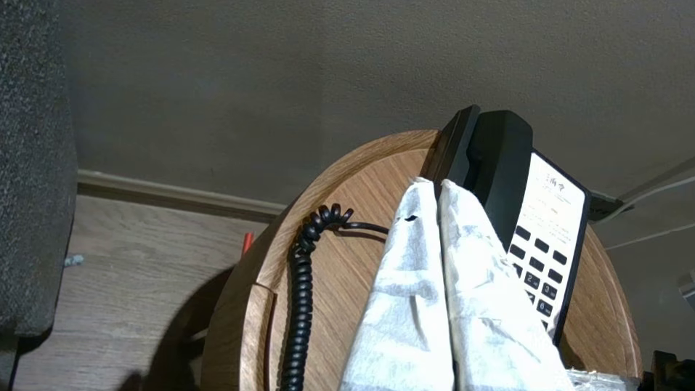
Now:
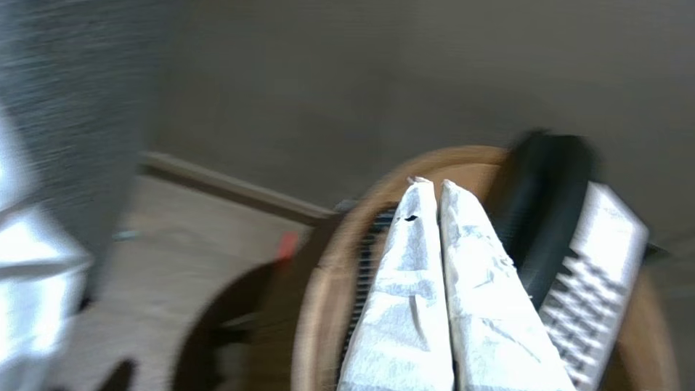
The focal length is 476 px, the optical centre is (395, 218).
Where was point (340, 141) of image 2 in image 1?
[281, 136]
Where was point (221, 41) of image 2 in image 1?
[131, 49]
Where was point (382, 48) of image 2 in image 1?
[303, 38]
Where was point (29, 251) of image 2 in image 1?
out of view
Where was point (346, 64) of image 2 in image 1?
[269, 58]
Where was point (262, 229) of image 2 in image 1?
[220, 233]
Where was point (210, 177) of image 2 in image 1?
[155, 188]
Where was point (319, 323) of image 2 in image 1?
[261, 343]
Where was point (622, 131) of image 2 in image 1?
[562, 94]
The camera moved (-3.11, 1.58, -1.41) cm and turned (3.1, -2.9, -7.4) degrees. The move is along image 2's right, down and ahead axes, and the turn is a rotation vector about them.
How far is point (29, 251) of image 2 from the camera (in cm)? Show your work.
Same point in image 1: out of view, so can't triangulate
Depth ≈ 19.4 cm
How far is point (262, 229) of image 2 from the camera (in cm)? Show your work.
Same point in image 1: (220, 233)
Lens distortion: small
Without the rotation = (220, 233) rotated by (-3.1, 2.9, 7.4) degrees = (244, 237)
Disparity in x = 244 - 262 = -18 px
Pixels from centre = 244 - 395 = -151 px
Depth = (focal length * move right - pixels from centre * move ahead) / disparity = (476 * (-3.11) - (-151) * (-1.41)) / (-18) = (-1480.36 - 212.91) / (-18) = -1693.27 / (-18) = 94.1 cm
